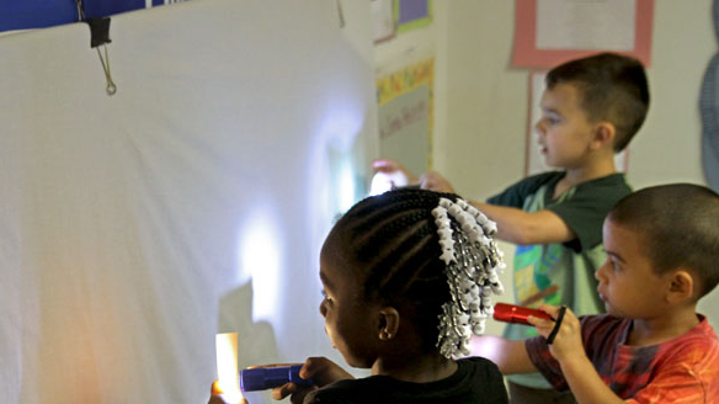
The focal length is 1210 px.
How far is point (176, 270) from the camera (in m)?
1.703
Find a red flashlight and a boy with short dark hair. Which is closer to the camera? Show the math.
Red flashlight: pixel (517, 313), depth ≈ 185.7 cm
Boy with short dark hair: pixel (562, 260), depth ≈ 233.3 cm
Depths: 185.7 < 233.3
Closer: red flashlight
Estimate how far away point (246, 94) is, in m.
1.802
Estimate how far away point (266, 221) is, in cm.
187.6
